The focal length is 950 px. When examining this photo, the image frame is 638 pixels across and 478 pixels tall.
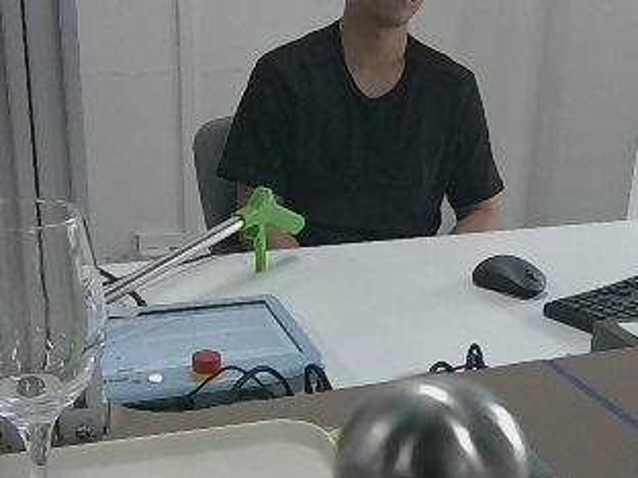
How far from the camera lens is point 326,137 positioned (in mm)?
1767

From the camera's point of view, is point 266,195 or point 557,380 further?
point 266,195

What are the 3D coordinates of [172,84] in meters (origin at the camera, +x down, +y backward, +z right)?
(-0.407, -2.603, -0.387)

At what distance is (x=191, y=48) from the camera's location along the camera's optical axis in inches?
102.26

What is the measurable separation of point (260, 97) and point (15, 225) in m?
1.322

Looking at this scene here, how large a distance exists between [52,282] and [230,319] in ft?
2.123

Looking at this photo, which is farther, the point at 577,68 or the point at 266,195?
the point at 577,68

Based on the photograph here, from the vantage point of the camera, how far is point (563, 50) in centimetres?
255.3

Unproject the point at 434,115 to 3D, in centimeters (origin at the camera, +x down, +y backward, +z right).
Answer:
(-23.1, -181.0, 21.8)

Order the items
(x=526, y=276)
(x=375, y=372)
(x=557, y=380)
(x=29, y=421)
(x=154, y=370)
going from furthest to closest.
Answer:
1. (x=526, y=276)
2. (x=375, y=372)
3. (x=154, y=370)
4. (x=557, y=380)
5. (x=29, y=421)

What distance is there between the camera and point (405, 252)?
4.804 feet

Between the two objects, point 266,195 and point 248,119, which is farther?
point 248,119

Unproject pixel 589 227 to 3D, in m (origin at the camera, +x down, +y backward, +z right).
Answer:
(-0.020, -1.622, 0.464)

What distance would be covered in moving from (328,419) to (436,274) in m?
0.700

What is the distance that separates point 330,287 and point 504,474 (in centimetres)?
119.1

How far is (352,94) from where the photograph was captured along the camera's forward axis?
5.846 ft

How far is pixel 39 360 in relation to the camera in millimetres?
444

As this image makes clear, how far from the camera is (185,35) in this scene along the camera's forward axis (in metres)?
2.585

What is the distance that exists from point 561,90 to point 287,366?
1829 mm

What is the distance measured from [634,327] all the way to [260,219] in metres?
0.539

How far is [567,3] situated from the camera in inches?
99.82

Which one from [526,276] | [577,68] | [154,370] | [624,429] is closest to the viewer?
[624,429]

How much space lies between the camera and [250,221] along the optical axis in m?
1.287
